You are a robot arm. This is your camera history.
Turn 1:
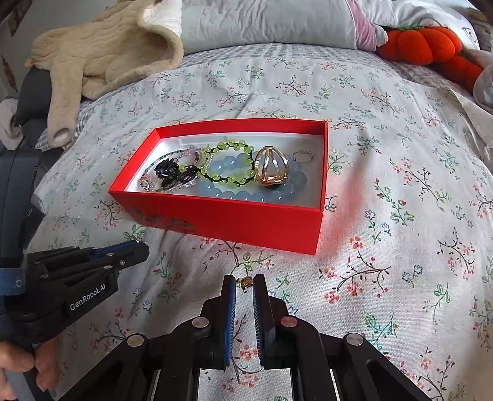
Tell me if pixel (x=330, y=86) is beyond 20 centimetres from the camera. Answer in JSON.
{"estimate": true}
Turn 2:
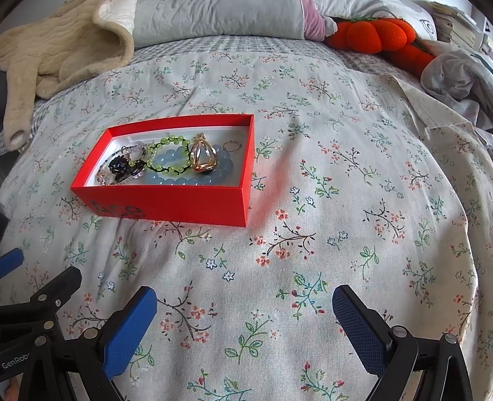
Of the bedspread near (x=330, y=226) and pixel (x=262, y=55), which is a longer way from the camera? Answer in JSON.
{"estimate": "pixel (x=262, y=55)"}
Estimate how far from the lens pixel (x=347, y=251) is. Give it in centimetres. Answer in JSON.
{"estimate_cm": 17.5}
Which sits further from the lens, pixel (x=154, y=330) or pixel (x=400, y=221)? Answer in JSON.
{"estimate": "pixel (x=400, y=221)"}
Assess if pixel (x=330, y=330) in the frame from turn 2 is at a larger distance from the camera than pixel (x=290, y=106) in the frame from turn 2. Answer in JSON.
{"estimate": false}
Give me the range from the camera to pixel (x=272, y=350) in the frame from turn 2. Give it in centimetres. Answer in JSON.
{"estimate_cm": 12.9}
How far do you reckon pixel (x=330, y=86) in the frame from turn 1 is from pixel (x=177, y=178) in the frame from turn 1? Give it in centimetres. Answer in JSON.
{"estimate_cm": 31.9}
